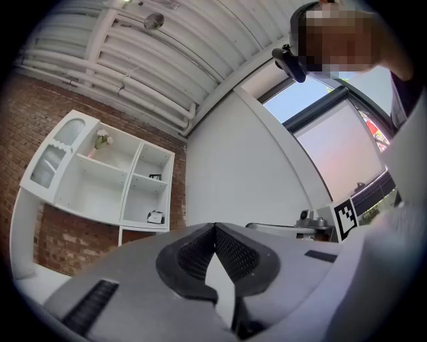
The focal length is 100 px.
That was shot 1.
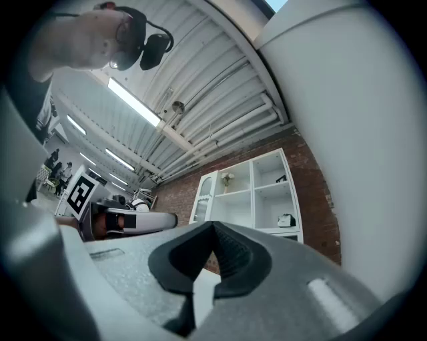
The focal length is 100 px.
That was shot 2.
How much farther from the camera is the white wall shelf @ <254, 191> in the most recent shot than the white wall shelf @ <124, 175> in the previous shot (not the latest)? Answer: 8.1 inches.
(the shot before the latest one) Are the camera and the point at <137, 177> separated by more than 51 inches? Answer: No.
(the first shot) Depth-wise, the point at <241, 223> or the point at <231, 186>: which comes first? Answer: The point at <241, 223>.
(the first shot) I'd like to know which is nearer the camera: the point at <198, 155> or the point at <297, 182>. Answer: The point at <297, 182>.
